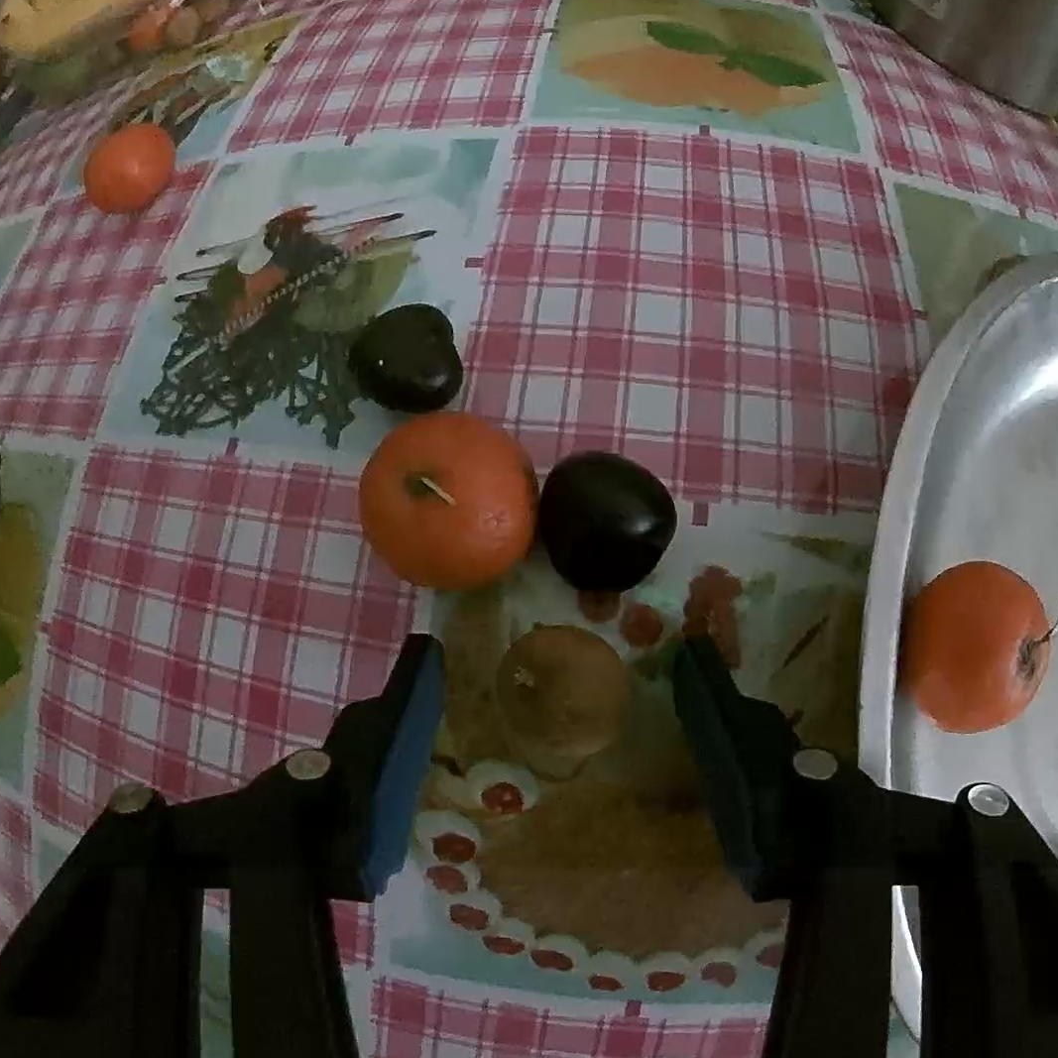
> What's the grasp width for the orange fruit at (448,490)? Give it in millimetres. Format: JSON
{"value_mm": 35}
